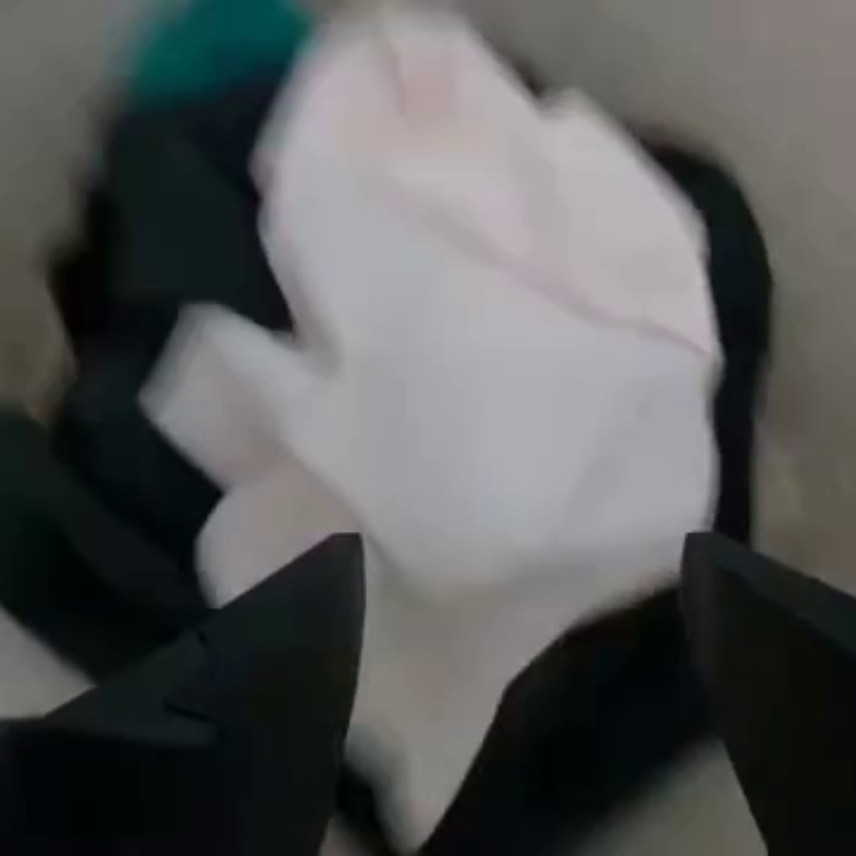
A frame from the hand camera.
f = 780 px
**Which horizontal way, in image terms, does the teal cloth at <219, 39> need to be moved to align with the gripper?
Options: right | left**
right

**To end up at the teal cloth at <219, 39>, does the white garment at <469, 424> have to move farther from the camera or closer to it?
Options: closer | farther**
farther

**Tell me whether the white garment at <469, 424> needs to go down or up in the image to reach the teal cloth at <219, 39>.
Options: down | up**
up

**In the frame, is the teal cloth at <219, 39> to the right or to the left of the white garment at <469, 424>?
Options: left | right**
left

